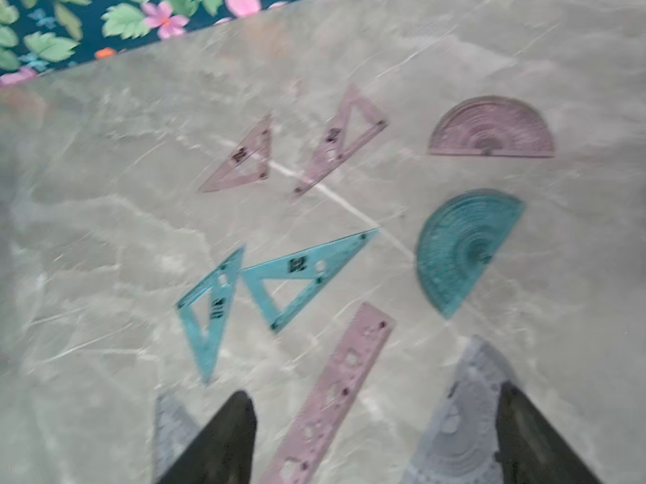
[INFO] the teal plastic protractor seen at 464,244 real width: 56 mm
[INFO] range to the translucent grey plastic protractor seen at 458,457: 236 mm
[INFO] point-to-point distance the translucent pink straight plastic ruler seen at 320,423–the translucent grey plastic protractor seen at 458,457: 93 mm
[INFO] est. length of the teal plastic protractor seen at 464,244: 92 mm
